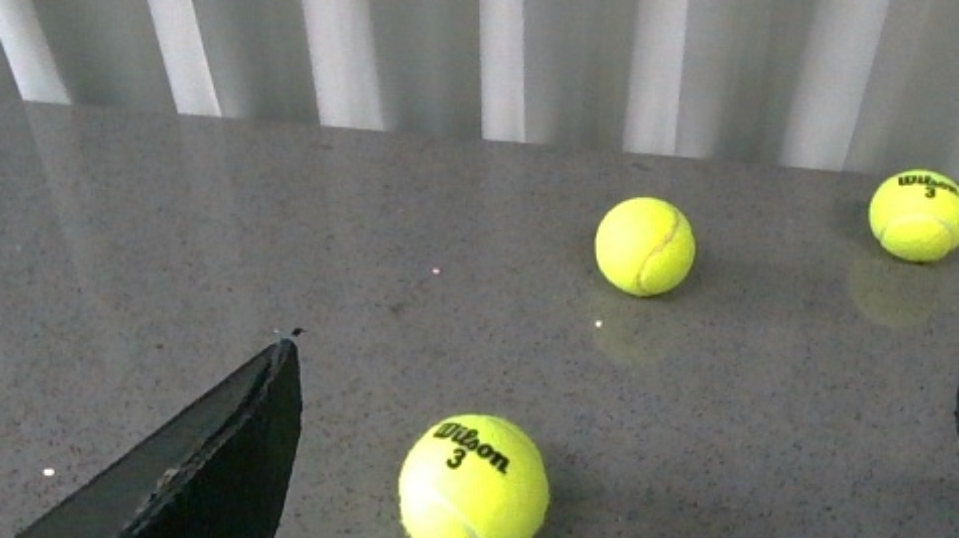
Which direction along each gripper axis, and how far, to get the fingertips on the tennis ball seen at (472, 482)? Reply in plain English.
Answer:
Should be 4.2 cm left, 20.9 cm down and 16.6 cm forward.
